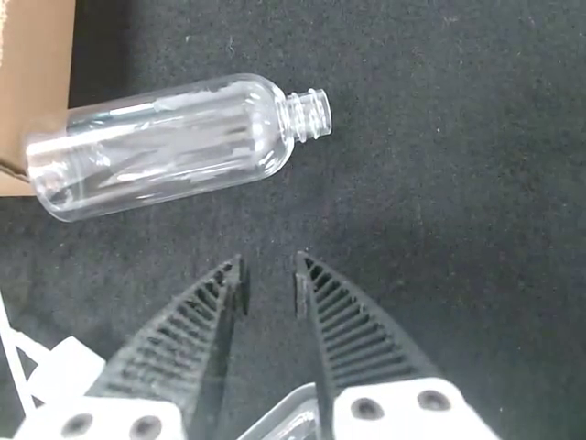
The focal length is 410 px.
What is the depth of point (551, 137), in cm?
19.2
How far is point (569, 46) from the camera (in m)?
0.20
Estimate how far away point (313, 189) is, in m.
0.19
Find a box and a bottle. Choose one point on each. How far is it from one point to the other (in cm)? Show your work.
Box: pixel (32, 74), depth ~ 16.4 cm
Bottle: pixel (173, 148), depth ~ 15.2 cm
Offset across the image ~ 6.6 cm
Depth offset = 16.4 - 15.2 = 1.2 cm
Straight-line distance = sqrt(offset across the image**2 + depth offset**2) = sqrt(6.6**2 + 1.2**2) = 6.7 cm
